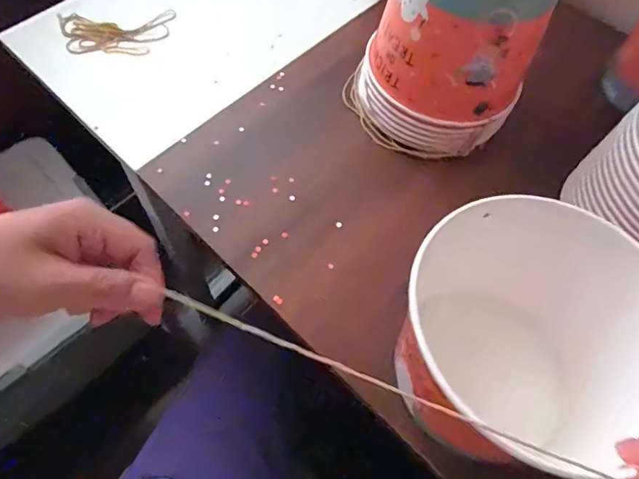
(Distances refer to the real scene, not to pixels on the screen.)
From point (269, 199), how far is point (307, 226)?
49 mm

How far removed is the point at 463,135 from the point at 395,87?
8.6cm

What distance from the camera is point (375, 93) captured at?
48.0cm

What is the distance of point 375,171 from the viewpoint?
48.8 cm

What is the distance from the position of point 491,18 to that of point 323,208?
219mm

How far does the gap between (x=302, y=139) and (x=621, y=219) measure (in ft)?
1.007

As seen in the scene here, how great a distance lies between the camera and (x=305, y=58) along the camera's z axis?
0.552 metres

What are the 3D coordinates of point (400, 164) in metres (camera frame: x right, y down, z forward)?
(0.085, -0.080, 0.494)

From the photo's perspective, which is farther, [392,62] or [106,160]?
[106,160]

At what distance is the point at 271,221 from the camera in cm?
45.1

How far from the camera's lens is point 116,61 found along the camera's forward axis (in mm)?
531

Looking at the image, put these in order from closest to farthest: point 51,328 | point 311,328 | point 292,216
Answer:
point 311,328
point 292,216
point 51,328

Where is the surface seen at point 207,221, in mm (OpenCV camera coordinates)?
(-108, -17, 441)

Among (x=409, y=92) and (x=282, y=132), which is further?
(x=282, y=132)

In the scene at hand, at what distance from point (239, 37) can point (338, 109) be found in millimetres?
169

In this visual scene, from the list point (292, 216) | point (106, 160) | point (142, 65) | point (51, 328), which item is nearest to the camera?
point (292, 216)

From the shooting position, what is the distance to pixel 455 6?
369 millimetres

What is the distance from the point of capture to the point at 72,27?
54.4cm

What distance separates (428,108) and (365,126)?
8.1cm

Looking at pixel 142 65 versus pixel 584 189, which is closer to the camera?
pixel 584 189

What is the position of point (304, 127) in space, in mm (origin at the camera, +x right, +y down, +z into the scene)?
(-17, -123, 503)

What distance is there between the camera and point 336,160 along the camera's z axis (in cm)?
48.8

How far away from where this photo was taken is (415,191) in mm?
483
